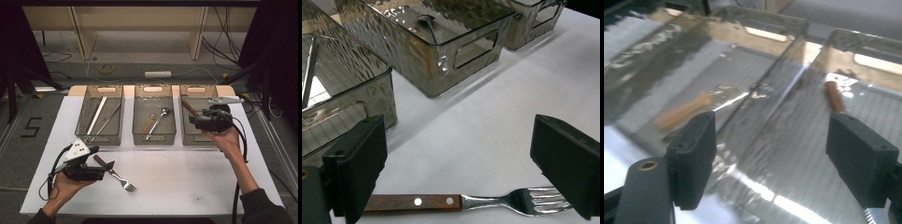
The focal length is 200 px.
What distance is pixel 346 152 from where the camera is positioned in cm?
6.4

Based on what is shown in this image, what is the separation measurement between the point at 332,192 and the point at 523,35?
1.158 ft

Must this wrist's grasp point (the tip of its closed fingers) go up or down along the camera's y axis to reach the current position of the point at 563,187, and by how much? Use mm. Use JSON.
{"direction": "down", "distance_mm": 22}

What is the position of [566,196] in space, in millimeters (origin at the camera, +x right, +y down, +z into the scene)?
(45, 33, 79)

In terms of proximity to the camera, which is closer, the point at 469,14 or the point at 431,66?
the point at 431,66

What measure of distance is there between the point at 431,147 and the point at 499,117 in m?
0.093

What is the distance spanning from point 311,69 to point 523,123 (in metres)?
0.294

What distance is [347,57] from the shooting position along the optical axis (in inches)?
9.90

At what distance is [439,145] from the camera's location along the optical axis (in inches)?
8.53

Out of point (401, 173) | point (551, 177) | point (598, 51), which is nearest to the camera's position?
point (551, 177)

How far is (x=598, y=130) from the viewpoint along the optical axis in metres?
0.251

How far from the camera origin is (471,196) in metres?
0.184

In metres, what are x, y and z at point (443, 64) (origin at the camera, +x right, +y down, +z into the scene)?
(-0.009, -0.053, 0.229)

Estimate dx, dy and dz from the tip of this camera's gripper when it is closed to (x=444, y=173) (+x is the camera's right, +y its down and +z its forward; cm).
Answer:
(-1.1, 5.2, 8.3)

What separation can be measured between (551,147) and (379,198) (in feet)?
0.476

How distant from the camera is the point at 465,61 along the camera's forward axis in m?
0.318

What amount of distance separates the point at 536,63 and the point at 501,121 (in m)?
0.151

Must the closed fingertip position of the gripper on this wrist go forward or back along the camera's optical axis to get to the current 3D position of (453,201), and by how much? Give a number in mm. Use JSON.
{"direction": "forward", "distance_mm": 59}

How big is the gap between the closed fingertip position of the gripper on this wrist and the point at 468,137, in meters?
0.116

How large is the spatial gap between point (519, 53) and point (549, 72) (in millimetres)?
60

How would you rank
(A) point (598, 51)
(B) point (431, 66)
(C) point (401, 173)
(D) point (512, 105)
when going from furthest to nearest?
(A) point (598, 51) → (D) point (512, 105) → (B) point (431, 66) → (C) point (401, 173)

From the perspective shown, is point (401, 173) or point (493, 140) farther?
point (493, 140)

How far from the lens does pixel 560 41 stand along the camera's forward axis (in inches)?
15.44

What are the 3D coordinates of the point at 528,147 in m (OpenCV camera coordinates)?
(0.085, 0.039, 0.225)

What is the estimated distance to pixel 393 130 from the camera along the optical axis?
8.81 inches

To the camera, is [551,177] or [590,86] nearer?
[551,177]

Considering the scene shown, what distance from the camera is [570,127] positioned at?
85mm
